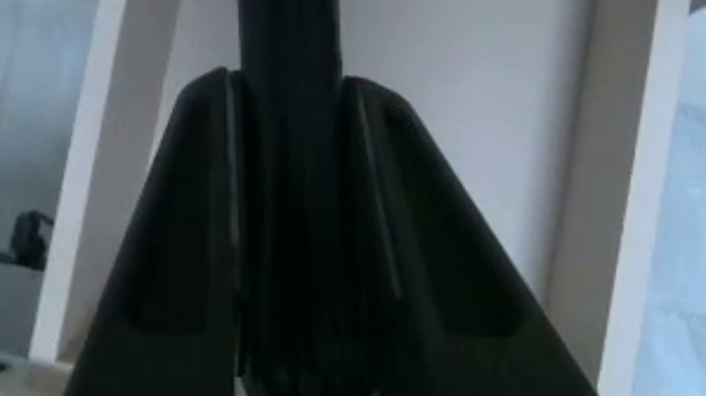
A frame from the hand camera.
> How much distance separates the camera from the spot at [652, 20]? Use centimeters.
51.4 cm.
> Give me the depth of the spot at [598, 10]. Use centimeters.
63.4 cm.
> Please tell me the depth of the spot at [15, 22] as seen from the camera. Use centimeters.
102.4 cm.
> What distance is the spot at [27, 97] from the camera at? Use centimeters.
103.1 cm.
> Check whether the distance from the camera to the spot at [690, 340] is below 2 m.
Yes.
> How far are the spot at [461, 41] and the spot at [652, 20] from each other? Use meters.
0.171 m.
